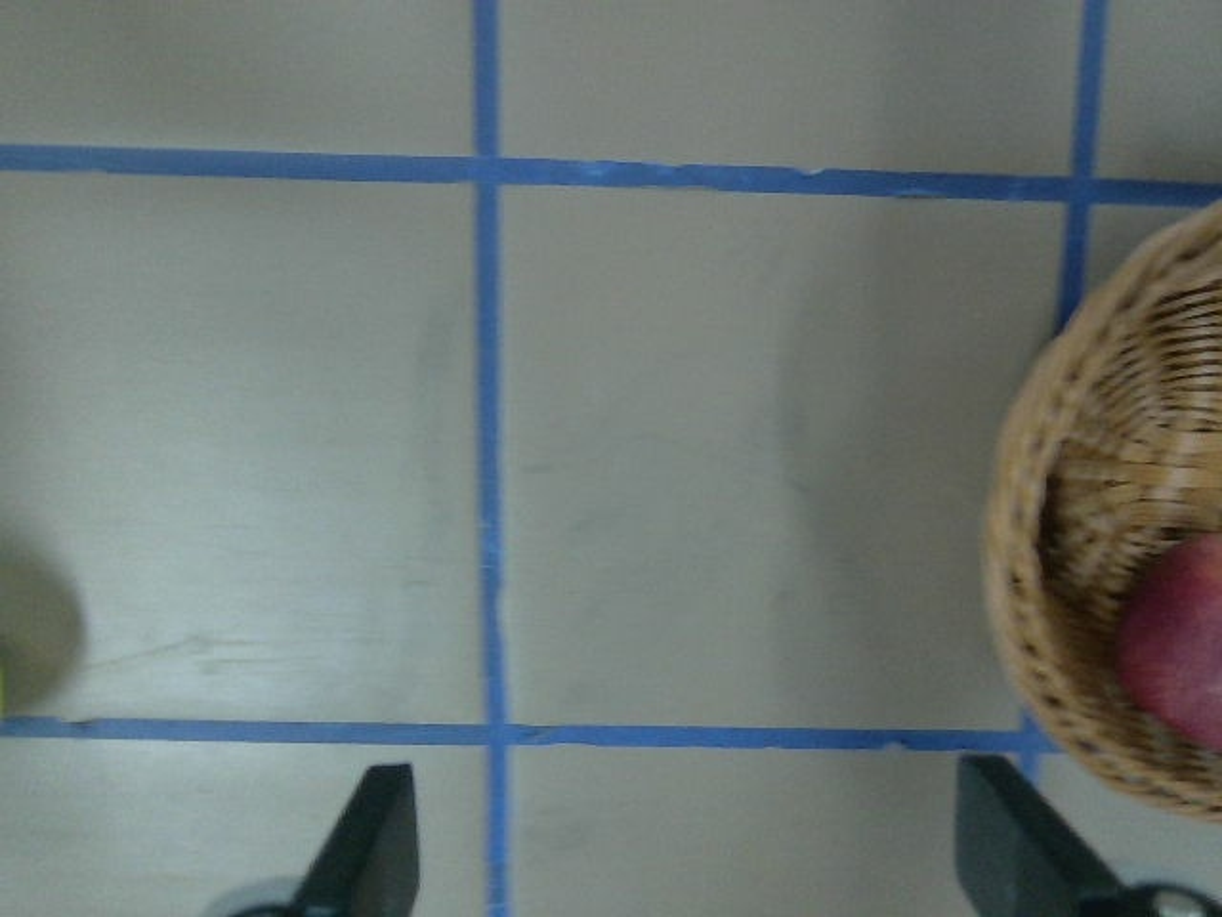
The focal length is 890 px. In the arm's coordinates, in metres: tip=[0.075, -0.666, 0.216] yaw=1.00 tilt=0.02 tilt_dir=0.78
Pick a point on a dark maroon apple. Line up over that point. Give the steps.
Dark maroon apple: at (1169, 640)
Going straight down, the gripper lands at: (636, 537)
Error right in the image ≈ 0.191 m
Error up in the image ≈ -0.031 m
Image right, in the arm's axes = (cos(yaw), sin(yaw)) = (cos(1.00), sin(1.00)) = (0.540, 0.841)
Image up, in the arm's axes = (-sin(yaw), cos(yaw)) = (-0.841, 0.540)
Move = error right × image right + error up × image up = 0.191 × (0.540, 0.841) + (-0.031) × (-0.841, 0.540) = (0.129, 0.144) m
Goal = tip + move = (0.075, -0.666) + (0.129, 0.144) = (0.204, -0.522) m
Length of the move = √(0.129² + 0.144²) = 0.193 m
Lined up already (within 0.02 m)? 0.193 ≥ 0.02, so no
